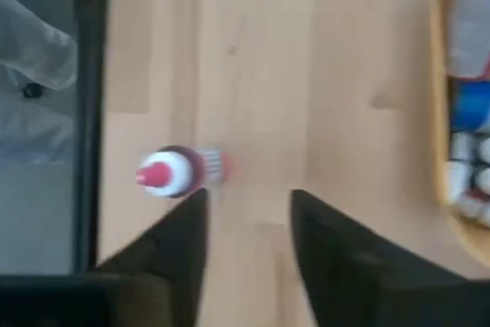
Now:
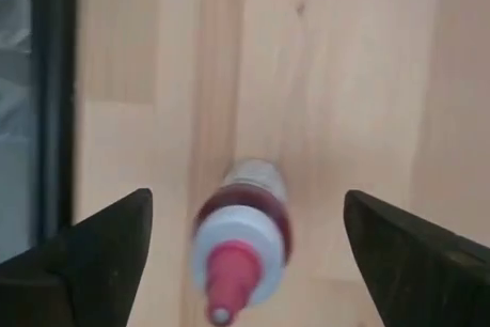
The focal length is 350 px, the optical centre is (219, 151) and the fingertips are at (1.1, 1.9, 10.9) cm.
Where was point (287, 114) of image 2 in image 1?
[226, 117]
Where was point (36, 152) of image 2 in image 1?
[78, 151]
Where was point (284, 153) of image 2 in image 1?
[225, 143]
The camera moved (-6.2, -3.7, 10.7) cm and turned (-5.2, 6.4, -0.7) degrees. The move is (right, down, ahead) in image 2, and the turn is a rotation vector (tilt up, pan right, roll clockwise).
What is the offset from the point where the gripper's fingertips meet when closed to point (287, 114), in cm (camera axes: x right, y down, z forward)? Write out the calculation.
Same point in image 1: (226, 117)
Lens distortion: small
With the camera's turn undone = (226, 117) rotated by (5.2, -6.4, 0.7) degrees = (187, 84)
Shift in x = 187 - 287 = -100 px
Pixels from centre = 187 - 219 = -32 px
Depth = (focal length · move right - pixels from centre · move ahead) / shift = (350 · (-6.2) - (-32) · 10.7) / (-100) = (-2170 - (-342.4)) / (-100) = -1827.6 / (-100) = 18.3 cm
Right of the camera = (x - centre x) · depth / focal length = (287 - 219) · 18.3 / 350 = 3.6 cm
Down from the camera = (y - centre y) · depth / focal length = (114 - 151) · 18.3 / 350 = -1.9 cm
From the fingertips = (right, down, depth) - fingertips = (3.6, -1.9, 18.3) - (1.1, 1.9, 10.9) = (2.5, -3.8, 7.4) cm
Between the fingers? no
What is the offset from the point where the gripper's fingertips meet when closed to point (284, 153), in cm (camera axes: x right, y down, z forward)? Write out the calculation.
Same point in image 1: (225, 143)
Lens distortion: small
With the camera's turn undone = (225, 143) rotated by (5.2, -6.4, 0.7) degrees = (186, 111)
Shift in x = 186 - 284 = -98 px
Pixels from centre = 186 - 219 = -33 px
Depth = (focal length · move right - pixels from centre · move ahead) / shift = (350 · (-6.2) - (-33) · 10.7) / (-98) = (-2170 - (-353.1)) / (-98) = -1816.9 / (-98) = 18.5 cm
Right of the camera = (x - centre x) · depth / focal length = (284 - 219) · 18.5 / 350 = 3.4 cm
Down from the camera = (y - centre y) · depth / focal length = (153 - 151) · 18.5 / 350 = 0.1 cm
From the fingertips = (right, down, depth) - fingertips = (3.4, 0.1, 18.5) - (1.1, 1.9, 10.9) = (2.3, -1.8, 7.6) cm
Between the fingers? no
